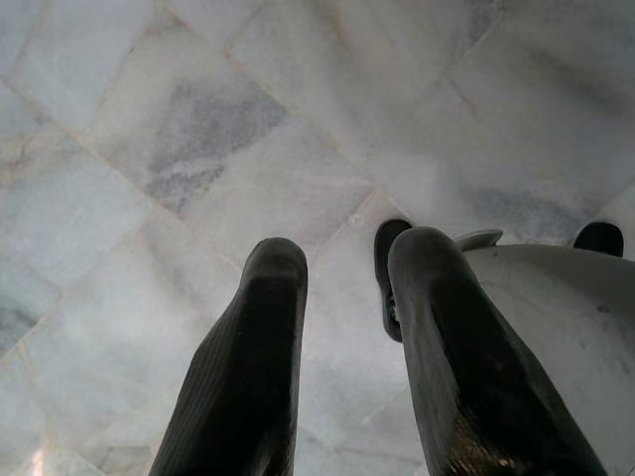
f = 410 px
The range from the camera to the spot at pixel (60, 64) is 644 mm.
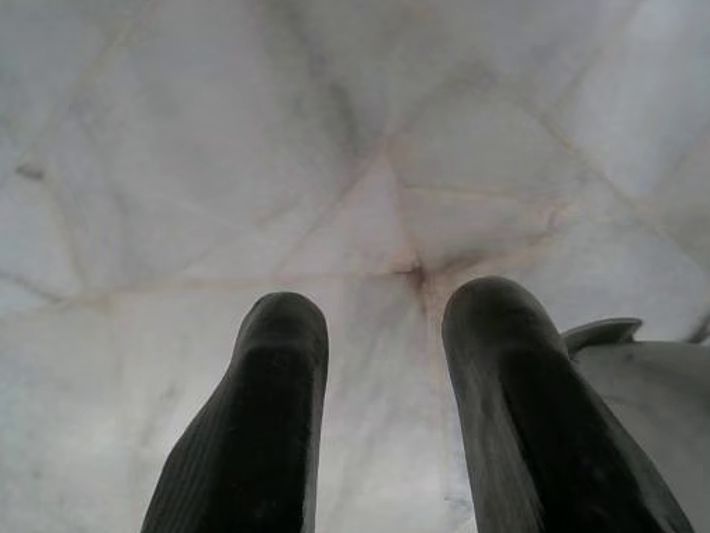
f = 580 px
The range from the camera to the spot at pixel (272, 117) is 653 mm.
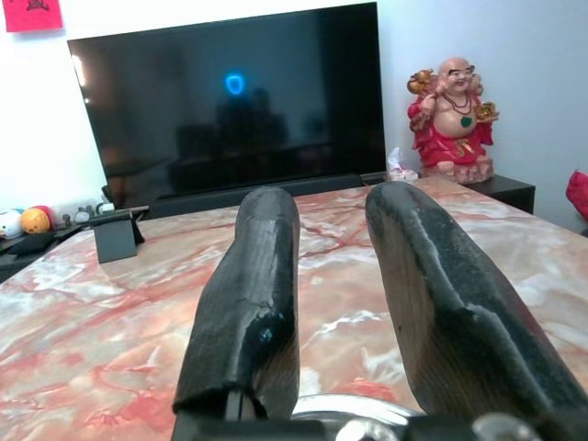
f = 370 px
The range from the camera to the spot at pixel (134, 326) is 431 mm.
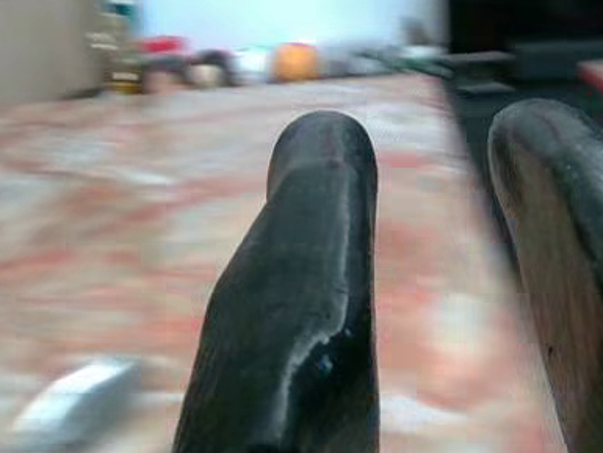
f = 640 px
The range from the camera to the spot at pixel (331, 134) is 91 mm.
